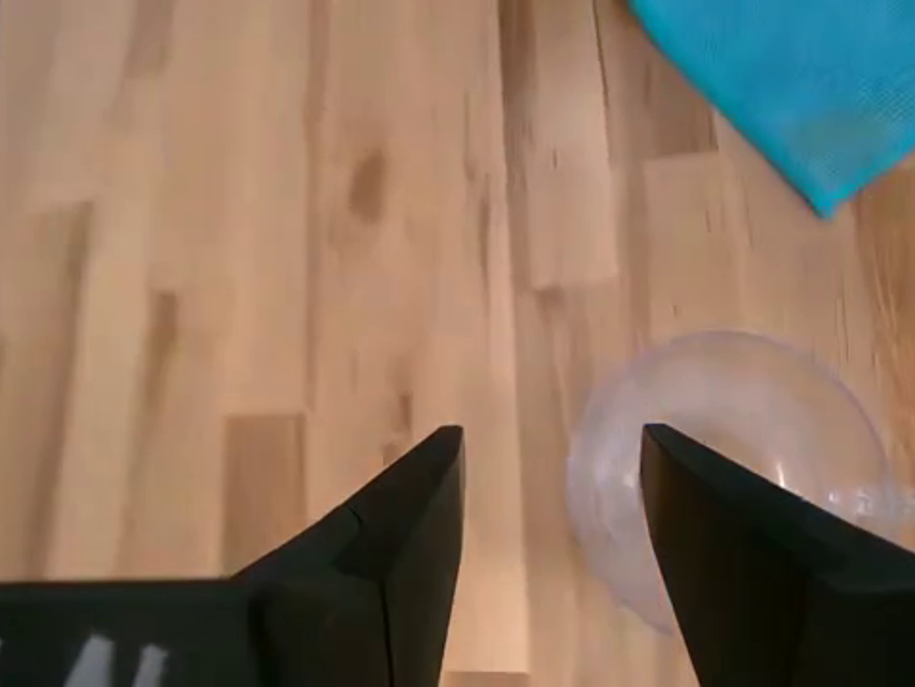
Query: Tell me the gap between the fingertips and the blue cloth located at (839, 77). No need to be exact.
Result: 22 centimetres
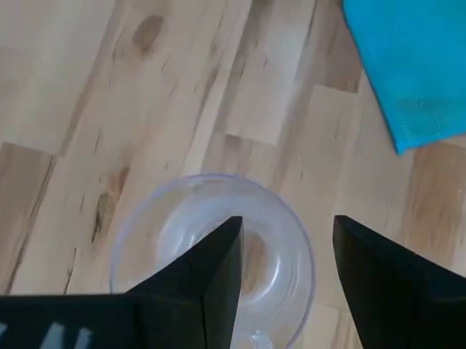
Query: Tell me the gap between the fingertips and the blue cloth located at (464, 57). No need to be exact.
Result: 20 centimetres
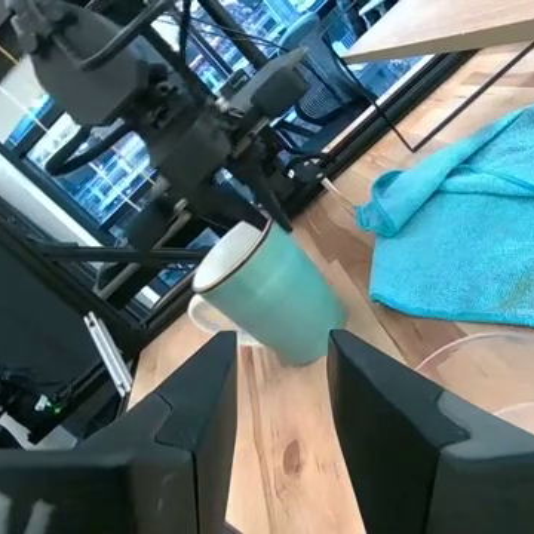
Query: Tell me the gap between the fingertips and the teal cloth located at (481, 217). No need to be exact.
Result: 35 centimetres
